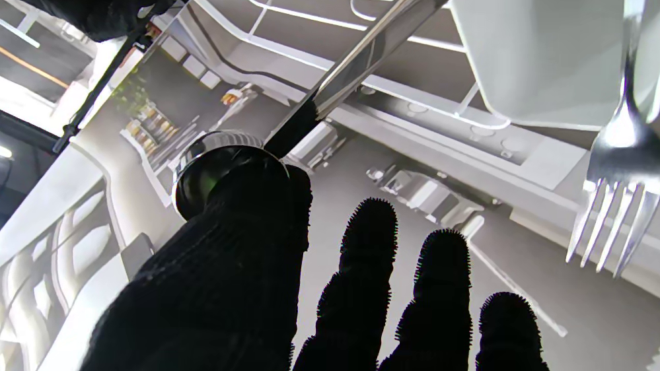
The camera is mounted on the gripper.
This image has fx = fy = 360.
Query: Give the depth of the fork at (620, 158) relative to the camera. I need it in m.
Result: 0.131 m.
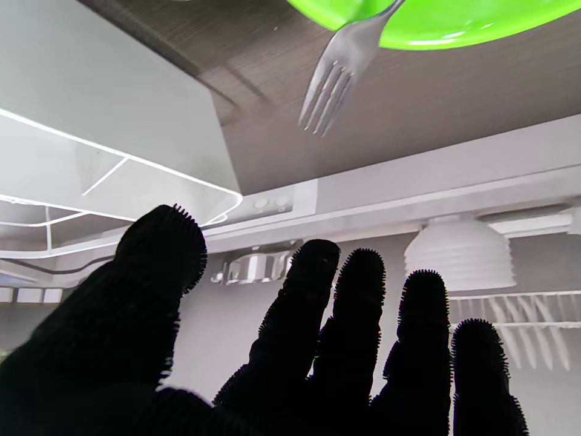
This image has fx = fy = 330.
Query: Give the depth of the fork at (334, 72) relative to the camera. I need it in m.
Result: 0.164 m.
